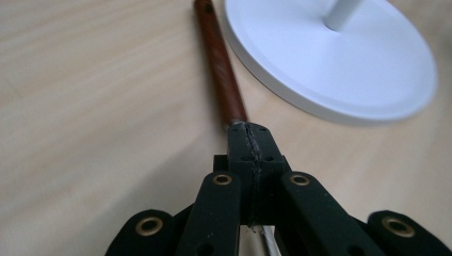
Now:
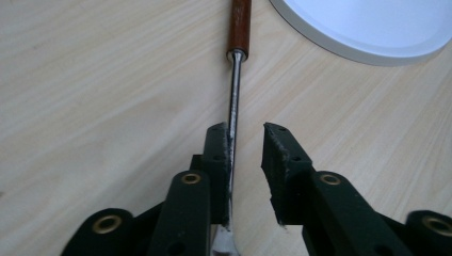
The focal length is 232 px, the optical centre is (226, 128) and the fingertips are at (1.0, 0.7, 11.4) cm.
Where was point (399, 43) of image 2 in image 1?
[372, 101]
